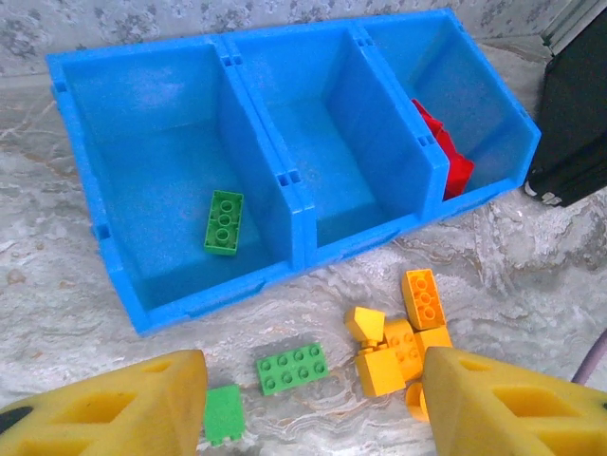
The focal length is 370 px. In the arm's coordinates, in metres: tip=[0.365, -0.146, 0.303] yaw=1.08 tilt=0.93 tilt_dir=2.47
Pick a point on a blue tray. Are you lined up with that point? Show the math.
Blue tray: at (296, 118)
Going straight down, the gripper lands at: (241, 399)
Error right in the image ~ 0.041 m
Error up in the image ~ 0.331 m
Image right, in the arm's axes = (cos(yaw), sin(yaw)) = (cos(1.08), sin(1.08)) = (0.471, 0.882)
Image up, in the arm's axes = (-sin(yaw), cos(yaw)) = (-0.882, 0.471)
Move = error right * image right + error up * image up = 0.041 * (0.471, 0.882) + 0.331 * (-0.882, 0.471) = (-0.273, 0.192) m
Goal = tip + move = (0.365, -0.146) + (-0.273, 0.192) = (0.092, 0.046) m
Distance to move = sqrt((-0.273)**2 + 0.192**2) = 0.334 m
Lined up (within 0.02 m)? 0.334 >= 0.02, so no
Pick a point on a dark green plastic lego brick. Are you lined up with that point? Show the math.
Dark green plastic lego brick: at (289, 370)
Going straight down, the gripper lands at: (241, 399)
Error right in the image ~ 0.040 m
Error up in the image ~ 0.026 m
Image right, in the arm's axes = (cos(yaw), sin(yaw)) = (cos(1.08), sin(1.08)) = (0.471, 0.882)
Image up, in the arm's axes = (-sin(yaw), cos(yaw)) = (-0.882, 0.471)
Move = error right * image right + error up * image up = 0.040 * (0.471, 0.882) + 0.026 * (-0.882, 0.471) = (-0.004, 0.048) m
Goal = tip + move = (0.365, -0.146) + (-0.004, 0.048) = (0.361, -0.098) m
Distance to move = sqrt((-0.004)**2 + 0.048**2) = 0.048 m
Lined up (within 0.02 m)? 0.048 >= 0.02, so no
